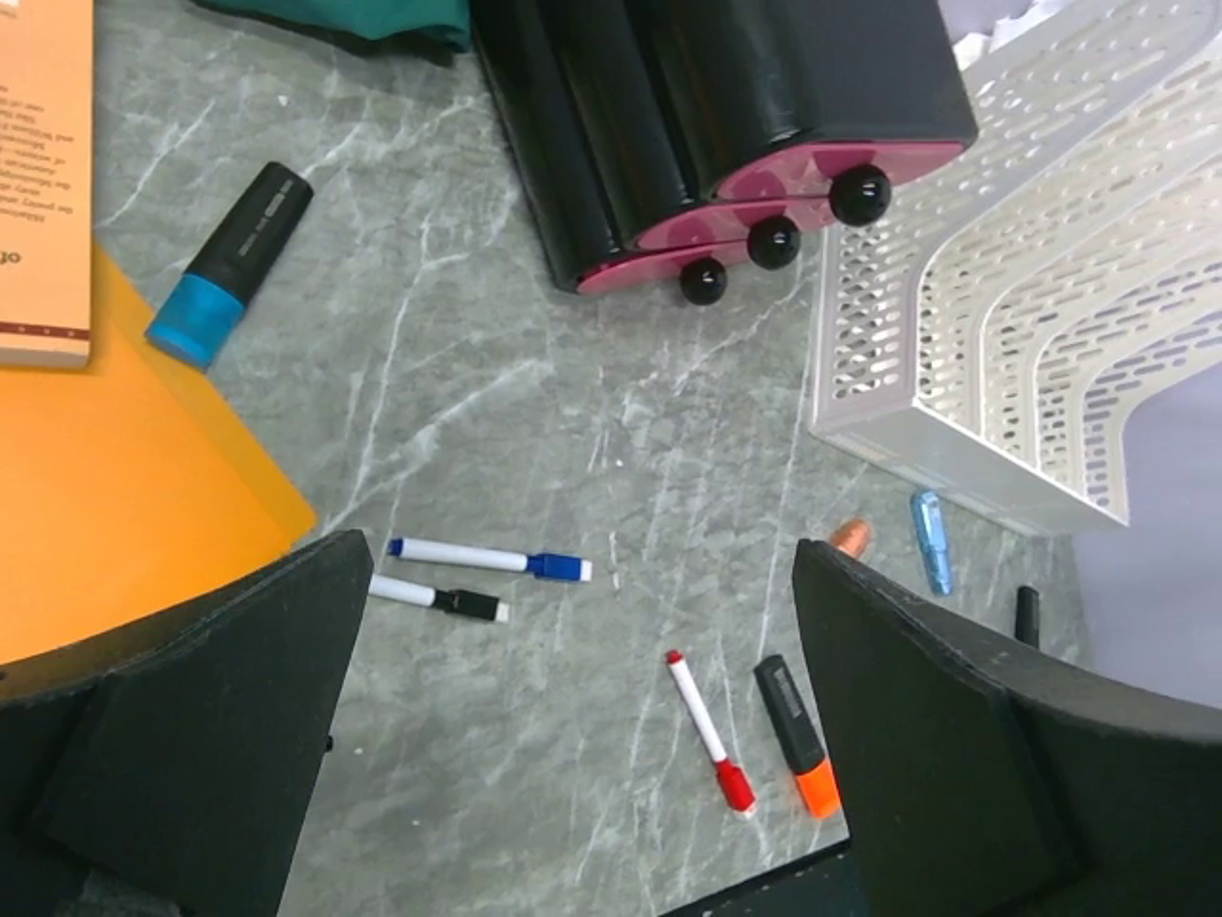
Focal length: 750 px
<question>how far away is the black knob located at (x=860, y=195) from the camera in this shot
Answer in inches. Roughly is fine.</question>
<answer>14 in</answer>
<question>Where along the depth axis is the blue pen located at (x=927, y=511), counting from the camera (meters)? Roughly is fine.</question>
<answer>0.61 m</answer>
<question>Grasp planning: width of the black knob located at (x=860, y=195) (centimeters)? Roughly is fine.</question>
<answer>3 cm</answer>
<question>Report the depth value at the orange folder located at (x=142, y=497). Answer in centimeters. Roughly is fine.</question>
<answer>30 cm</answer>
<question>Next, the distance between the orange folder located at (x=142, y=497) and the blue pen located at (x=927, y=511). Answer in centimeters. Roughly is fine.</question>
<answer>55 cm</answer>
